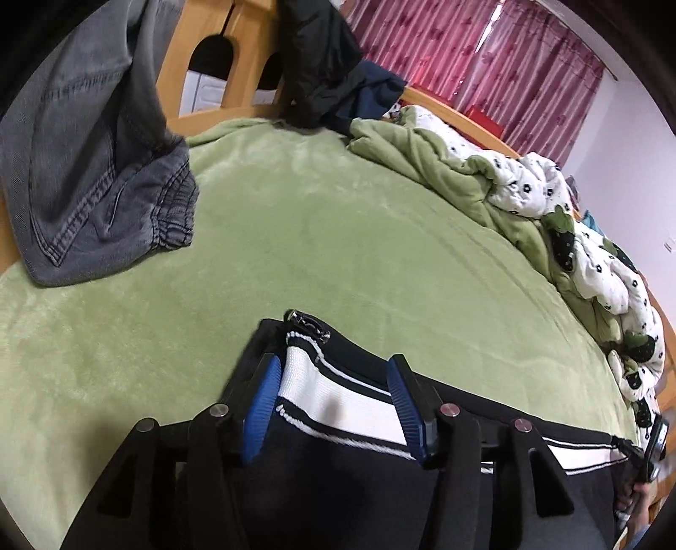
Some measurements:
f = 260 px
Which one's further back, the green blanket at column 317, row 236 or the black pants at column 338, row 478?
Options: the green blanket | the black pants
the green blanket
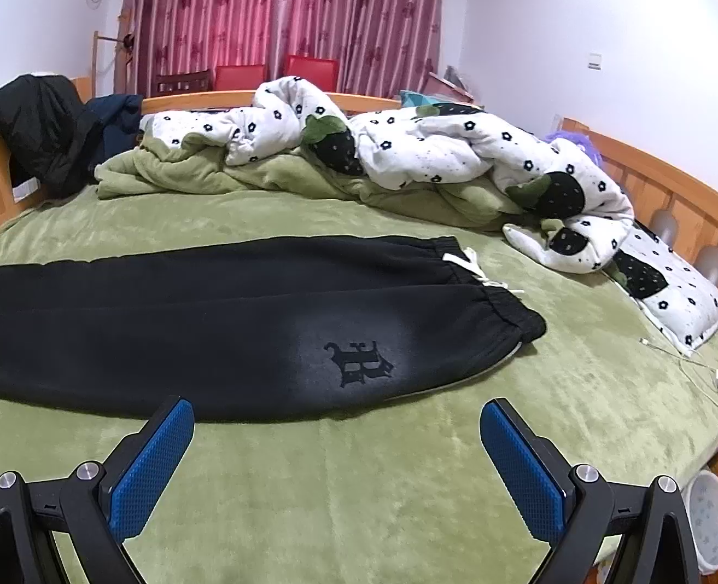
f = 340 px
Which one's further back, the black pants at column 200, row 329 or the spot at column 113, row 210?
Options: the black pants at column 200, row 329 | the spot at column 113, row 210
the spot at column 113, row 210
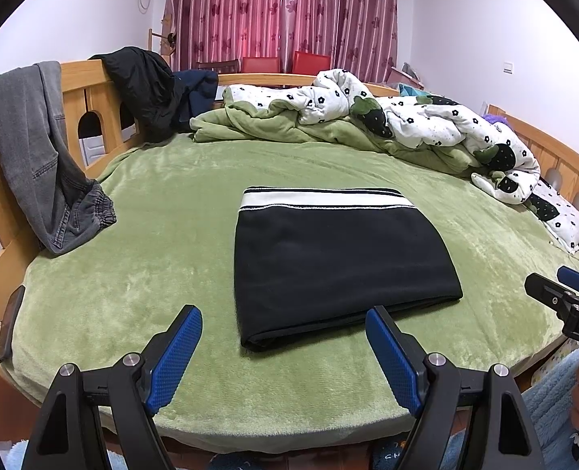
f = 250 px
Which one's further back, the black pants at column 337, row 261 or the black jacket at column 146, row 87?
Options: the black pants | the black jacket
the black jacket
